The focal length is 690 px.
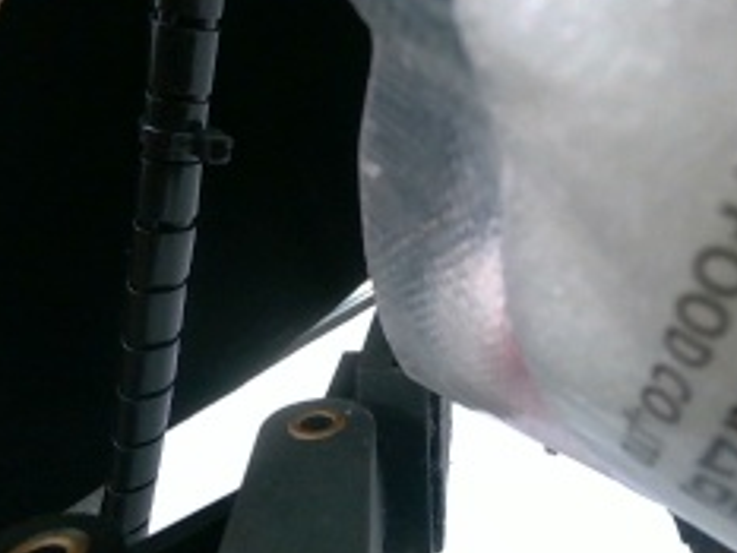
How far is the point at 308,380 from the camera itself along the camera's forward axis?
0.380m

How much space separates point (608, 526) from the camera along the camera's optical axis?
0.793 feet

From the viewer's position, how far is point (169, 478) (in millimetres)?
366

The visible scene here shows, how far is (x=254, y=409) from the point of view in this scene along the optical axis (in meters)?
0.379

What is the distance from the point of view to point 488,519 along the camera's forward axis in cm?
26.7

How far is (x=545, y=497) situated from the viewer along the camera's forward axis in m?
0.263

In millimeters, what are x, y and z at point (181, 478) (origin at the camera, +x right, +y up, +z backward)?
(-91, -101, -362)

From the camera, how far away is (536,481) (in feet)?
0.887

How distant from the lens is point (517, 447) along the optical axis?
0.944 feet

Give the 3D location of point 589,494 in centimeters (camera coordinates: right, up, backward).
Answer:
(8.6, -8.5, -25.6)

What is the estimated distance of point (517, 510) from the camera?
26.4 cm
